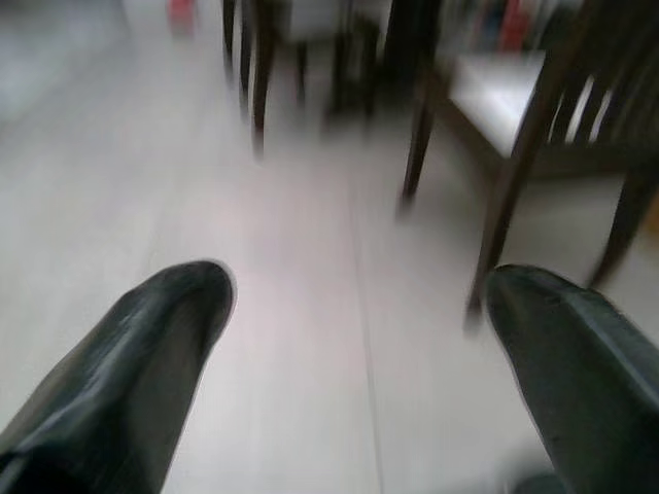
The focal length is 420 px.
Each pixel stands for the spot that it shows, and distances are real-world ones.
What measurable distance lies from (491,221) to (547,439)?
71.2cm

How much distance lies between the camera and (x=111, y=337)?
6.6cm

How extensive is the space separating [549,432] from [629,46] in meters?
0.766

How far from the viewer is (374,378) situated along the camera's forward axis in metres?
0.795

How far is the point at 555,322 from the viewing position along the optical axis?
76mm

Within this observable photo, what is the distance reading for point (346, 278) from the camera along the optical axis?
928 mm

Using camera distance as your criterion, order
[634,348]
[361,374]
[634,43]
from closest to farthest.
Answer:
[634,348] < [634,43] < [361,374]

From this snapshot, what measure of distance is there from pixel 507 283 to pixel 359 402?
2.393ft

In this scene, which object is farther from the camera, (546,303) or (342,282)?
(342,282)

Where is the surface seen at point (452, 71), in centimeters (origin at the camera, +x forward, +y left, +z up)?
(88.4, -26.0, 36.3)

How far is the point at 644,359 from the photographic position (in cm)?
6.2

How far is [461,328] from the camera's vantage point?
85.5 cm

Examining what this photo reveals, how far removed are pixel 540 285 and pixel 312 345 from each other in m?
0.776

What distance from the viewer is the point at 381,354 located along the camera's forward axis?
823 millimetres

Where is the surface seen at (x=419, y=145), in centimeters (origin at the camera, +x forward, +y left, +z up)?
(102.4, -22.0, 23.7)

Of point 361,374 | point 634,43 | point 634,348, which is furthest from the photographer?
point 361,374

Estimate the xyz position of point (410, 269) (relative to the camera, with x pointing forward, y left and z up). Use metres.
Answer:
(0.945, -0.182, -0.061)

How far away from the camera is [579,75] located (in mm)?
610

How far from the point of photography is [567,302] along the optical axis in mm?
75

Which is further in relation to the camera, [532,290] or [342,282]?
[342,282]

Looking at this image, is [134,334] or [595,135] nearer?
[134,334]

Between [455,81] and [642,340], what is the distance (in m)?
0.895

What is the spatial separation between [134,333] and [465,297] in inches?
35.43
